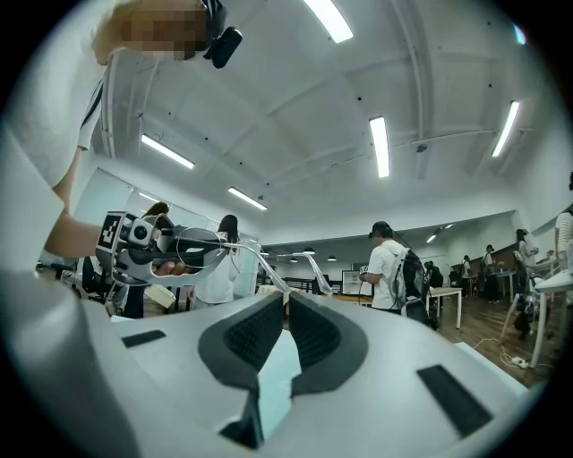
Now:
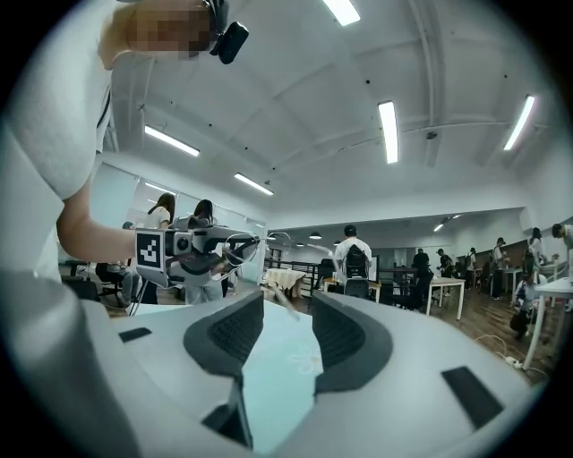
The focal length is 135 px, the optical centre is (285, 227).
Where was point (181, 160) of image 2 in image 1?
[175, 172]
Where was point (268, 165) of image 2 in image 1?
[262, 180]
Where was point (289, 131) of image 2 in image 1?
[283, 147]
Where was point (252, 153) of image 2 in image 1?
[247, 168]
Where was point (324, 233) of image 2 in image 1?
[318, 248]
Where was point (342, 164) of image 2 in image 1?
[334, 179]
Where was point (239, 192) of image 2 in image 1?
[232, 207]
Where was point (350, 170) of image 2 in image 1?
[342, 185]
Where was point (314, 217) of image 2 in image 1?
[308, 232]
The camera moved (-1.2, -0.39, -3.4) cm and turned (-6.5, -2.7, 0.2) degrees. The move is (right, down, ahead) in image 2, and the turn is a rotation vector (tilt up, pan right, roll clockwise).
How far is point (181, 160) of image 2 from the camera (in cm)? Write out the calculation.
Match in image 1: (175, 172)
Lens distortion: too large to triangulate
Depth ≈ 342.9 cm
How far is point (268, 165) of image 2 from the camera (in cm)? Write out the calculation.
Match in image 1: (262, 180)
Lens distortion: small
Corrected for the turn = (262, 180) rotated by (6.5, 2.7, -0.2) degrees = (267, 163)
Shift in y = 163 − 165 = -2 px, too small to triangulate
Depth ≈ 401.1 cm
